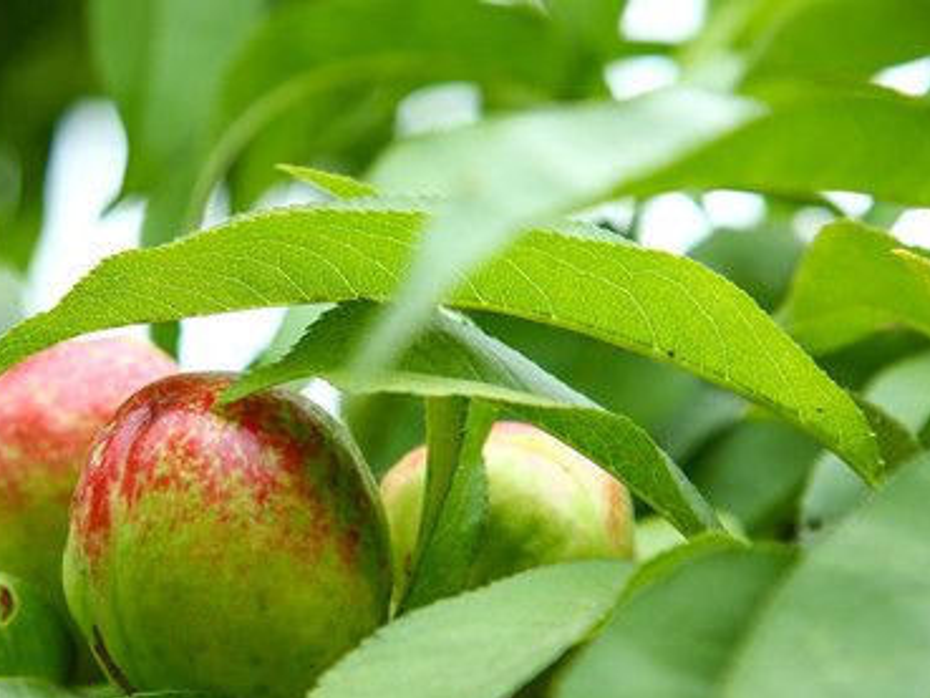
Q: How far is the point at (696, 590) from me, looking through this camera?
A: ~45 cm
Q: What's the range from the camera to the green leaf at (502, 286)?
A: ~52 cm
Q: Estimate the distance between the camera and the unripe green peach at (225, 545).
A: ~54 cm
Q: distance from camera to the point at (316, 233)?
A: ~50 cm
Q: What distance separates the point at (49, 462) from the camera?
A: ~61 cm
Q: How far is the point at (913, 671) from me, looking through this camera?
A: ~43 cm
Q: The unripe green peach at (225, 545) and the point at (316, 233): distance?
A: ~7 cm
